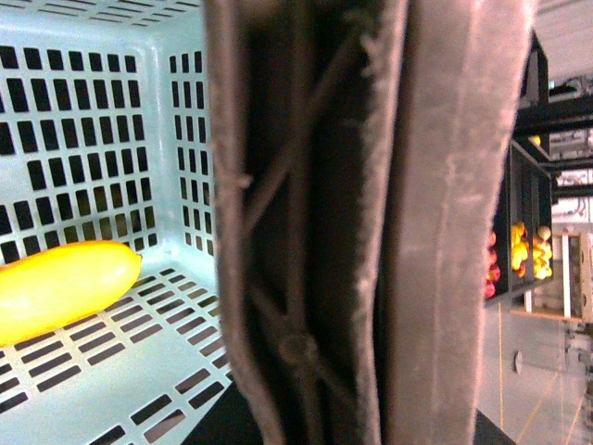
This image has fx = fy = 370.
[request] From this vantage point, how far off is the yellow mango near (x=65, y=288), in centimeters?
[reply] about 24.2 cm
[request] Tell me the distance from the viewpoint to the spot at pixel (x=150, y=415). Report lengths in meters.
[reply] about 0.216 m
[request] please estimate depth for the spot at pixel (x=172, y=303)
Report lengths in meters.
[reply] about 0.303 m
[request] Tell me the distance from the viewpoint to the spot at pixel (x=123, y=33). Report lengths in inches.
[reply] about 10.9 in
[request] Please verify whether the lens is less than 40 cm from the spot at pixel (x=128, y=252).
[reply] yes
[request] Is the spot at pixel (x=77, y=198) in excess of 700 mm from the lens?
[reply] no
